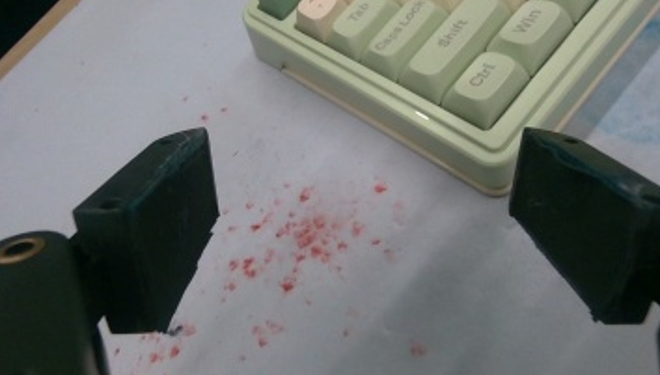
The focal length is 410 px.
Operator: For the log: distance between pixel column 549, row 333 and pixel column 618, row 77?
(1) 90 millimetres (2) 49 millimetres (3) 294 millimetres (4) 162 millimetres
Robot: 1
Operator: For the log: distance between pixel column 252, row 299 and pixel column 554, row 71?
(1) 211 millimetres (2) 130 millimetres
Robot: 2
Operator: For the log: distance between pixel column 565, row 166 and pixel column 506, row 53?
(1) 13 millimetres (2) 59 millimetres (3) 6 millimetres (4) 28 millimetres
Robot: 2
Operator: does pixel column 506, row 53 sit closer to the lens than pixel column 252, row 299 does
(1) No (2) Yes
Robot: 2
